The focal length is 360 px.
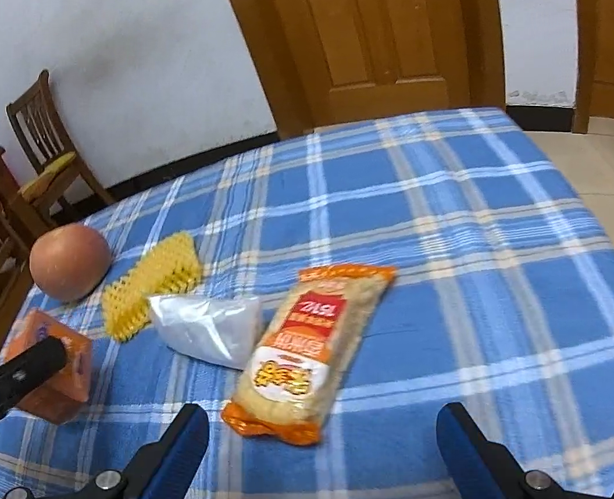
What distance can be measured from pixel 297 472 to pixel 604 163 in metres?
1.58

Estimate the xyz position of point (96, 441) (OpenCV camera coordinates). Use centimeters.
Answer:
(-12.9, 10.8, 16.5)

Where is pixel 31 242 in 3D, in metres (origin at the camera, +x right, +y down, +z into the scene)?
(-0.998, -0.078, 1.021)

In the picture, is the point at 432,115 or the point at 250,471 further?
the point at 432,115

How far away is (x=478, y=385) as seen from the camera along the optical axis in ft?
0.43

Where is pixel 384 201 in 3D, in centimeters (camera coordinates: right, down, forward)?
(5.2, -3.4, 23.9)

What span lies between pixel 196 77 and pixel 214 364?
1.48m

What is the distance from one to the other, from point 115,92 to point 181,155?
470 mm

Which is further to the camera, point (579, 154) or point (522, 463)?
point (579, 154)

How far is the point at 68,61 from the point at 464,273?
1.84 m

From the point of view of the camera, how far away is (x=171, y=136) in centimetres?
154.7

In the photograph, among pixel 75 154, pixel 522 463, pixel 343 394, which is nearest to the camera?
pixel 522 463

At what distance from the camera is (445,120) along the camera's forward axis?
1.003 ft

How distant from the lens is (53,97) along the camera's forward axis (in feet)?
4.39

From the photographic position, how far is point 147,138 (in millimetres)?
1554

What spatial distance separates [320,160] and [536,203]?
179mm

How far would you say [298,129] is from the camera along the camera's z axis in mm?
1582

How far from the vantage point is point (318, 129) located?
1704 millimetres

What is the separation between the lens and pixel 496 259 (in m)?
0.18

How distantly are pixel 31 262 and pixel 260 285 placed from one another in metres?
0.22

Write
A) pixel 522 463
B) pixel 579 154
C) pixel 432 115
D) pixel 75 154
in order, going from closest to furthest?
pixel 522 463
pixel 432 115
pixel 579 154
pixel 75 154

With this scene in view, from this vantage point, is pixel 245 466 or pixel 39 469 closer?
pixel 245 466

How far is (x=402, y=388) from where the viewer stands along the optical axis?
0.14 metres
